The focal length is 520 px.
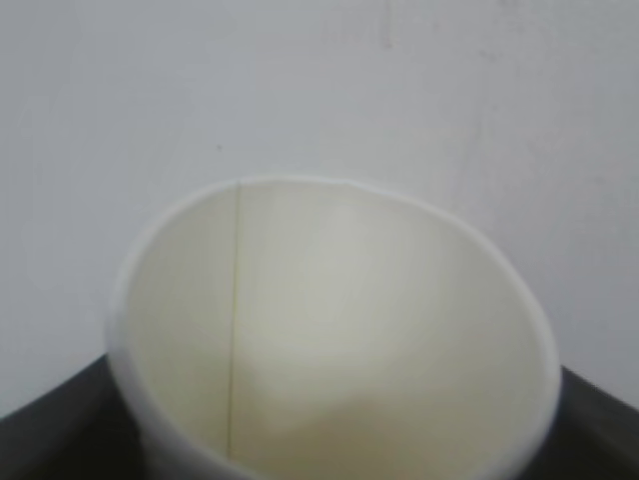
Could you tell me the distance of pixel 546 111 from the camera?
0.160 meters

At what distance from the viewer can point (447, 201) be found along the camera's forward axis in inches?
6.92

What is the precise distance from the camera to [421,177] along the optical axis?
6.99 inches

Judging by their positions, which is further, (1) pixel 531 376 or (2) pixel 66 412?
(1) pixel 531 376

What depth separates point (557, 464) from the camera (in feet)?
0.304

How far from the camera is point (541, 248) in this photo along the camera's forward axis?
0.167 meters

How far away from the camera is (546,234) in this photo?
16.6 cm

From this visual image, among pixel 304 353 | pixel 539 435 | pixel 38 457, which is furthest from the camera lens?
pixel 304 353

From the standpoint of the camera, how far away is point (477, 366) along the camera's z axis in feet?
0.406

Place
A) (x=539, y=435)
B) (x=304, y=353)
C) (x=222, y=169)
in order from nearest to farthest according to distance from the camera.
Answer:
(x=539, y=435), (x=304, y=353), (x=222, y=169)

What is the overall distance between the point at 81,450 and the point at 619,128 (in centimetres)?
15.9

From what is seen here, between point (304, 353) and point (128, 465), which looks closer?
point (128, 465)

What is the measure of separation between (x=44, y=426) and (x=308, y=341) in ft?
0.277

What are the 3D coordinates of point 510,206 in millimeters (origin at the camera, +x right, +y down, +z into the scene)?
(60, -7, 169)

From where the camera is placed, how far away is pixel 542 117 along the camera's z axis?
0.161 m

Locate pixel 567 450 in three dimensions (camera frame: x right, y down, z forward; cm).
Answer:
(4.1, 3.8, 8.9)

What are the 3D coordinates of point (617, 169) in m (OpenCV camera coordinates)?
(0.087, -0.017, 0.155)

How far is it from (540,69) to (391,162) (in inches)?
2.13

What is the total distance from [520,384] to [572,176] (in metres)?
0.080

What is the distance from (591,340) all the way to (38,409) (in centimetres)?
15.6

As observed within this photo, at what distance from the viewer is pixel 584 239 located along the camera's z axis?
16.2cm

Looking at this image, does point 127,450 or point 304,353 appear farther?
point 304,353
